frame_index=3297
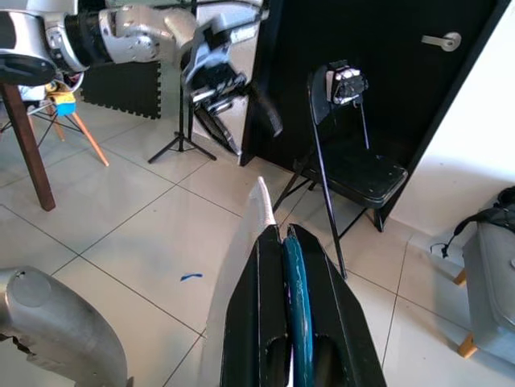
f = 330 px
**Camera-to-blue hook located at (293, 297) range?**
About 70 mm.

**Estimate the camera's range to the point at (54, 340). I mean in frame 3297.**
About 396 mm.

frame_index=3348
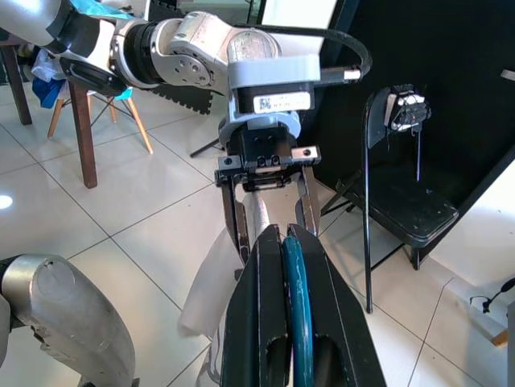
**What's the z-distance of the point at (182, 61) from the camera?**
About 298 mm.

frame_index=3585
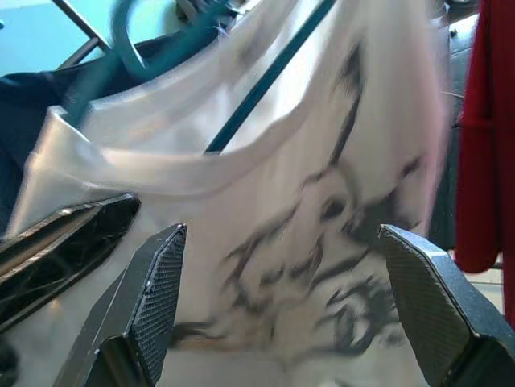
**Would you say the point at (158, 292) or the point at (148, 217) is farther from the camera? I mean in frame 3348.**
The point at (148, 217).

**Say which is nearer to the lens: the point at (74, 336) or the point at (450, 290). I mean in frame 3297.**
The point at (74, 336).

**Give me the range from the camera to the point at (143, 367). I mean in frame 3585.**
About 70 mm.

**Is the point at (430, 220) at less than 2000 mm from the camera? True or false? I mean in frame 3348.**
True.

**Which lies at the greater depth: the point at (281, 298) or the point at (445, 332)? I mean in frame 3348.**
The point at (445, 332).

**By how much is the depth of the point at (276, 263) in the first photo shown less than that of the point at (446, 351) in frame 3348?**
989 mm.

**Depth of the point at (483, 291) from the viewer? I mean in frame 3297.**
About 956 mm.

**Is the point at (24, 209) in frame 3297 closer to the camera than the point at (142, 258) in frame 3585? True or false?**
False.

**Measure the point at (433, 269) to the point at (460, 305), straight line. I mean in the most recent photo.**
About 11 mm.

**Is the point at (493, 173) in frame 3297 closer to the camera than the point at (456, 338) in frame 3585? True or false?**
False.

